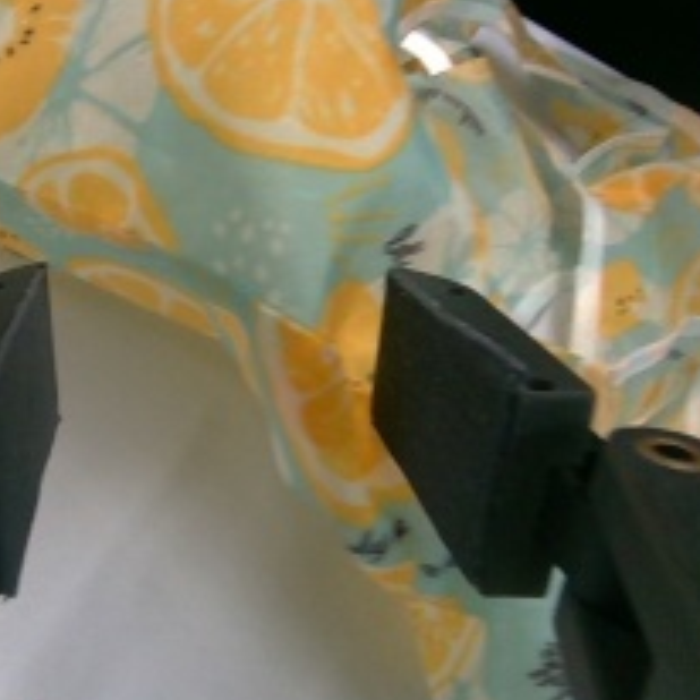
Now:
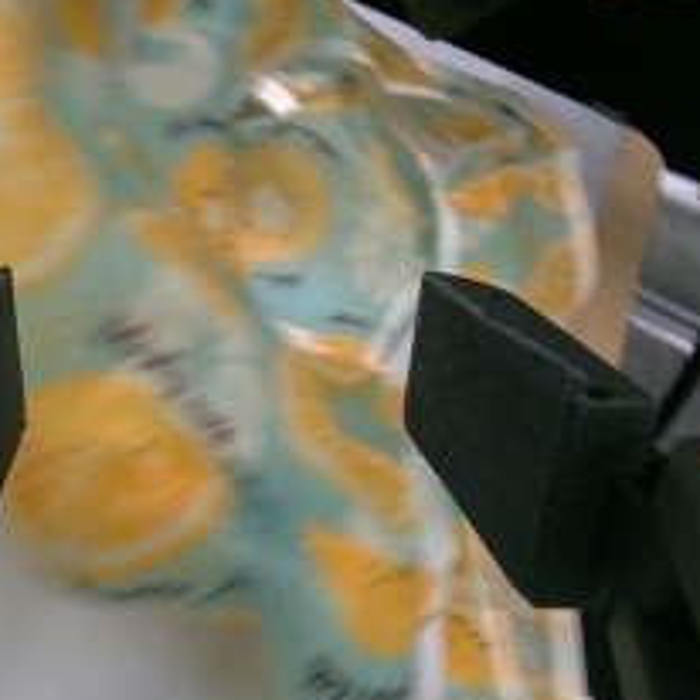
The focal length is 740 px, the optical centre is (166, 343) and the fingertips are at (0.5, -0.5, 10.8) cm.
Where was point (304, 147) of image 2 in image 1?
[446, 117]
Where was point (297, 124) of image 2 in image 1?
[444, 89]
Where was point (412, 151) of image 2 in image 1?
[542, 141]
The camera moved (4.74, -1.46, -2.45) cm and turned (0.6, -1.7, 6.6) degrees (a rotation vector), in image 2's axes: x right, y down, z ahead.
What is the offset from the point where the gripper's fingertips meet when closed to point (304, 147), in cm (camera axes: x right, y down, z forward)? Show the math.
Same point in image 1: (446, 117)
Lens distortion: small
Without the rotation = (446, 117) rotated by (-0.6, 1.7, -6.6) degrees = (443, 91)
Shift in x = 443 - 304 = 139 px
Pixels from centre = 443 - 166 = 277 px
Depth = (focal length * move right - pixels from centre * move ahead) / shift = (740 * 4.74 - 277 * (-2.45)) / 139 = (3507.6 - (-678.65)) / 139 = 4186.25 / 139 = 30.1 cm
Right of the camera = (x - centre x) * depth / focal length = (304 - 166) * 30.1 / 740 = 5.6 cm
Down from the camera = (y - centre y) * depth / focal length = (147 - 343) * 30.1 / 740 = -8.0 cm
From the fingertips = (right, down, depth) - fingertips = (5.6, -8.0, 30.1) - (0.5, -0.5, 10.8) = (5.1, -7.5, 19.3) cm
Between the fingers? no
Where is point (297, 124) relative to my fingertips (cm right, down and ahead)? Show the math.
Same point in image 1: (444, 89)
Lens distortion: small
Without the rotation = (444, 89) rotated by (-0.6, 1.7, -6.6) degrees = (437, 63)
Shift in x = 437 - 297 = 140 px
Pixels from centre = 437 - 166 = 271 px
Depth = (focal length * move right - pixels from centre * move ahead) / shift = (740 * 4.74 - 271 * (-2.45)) / 140 = (3507.6 - (-663.95)) / 140 = 4171.55 / 140 = 29.8 cm
Right of the camera = (x - centre x) * depth / focal length = (297 - 166) * 29.8 / 740 = 5.3 cm
Down from the camera = (y - centre y) * depth / focal length = (124 - 343) * 29.8 / 740 = -8.8 cm
From the fingertips = (right, down, depth) - fingertips = (5.3, -8.8, 29.8) - (0.5, -0.5, 10.8) = (4.8, -8.3, 19.0) cm
Between the fingers? no
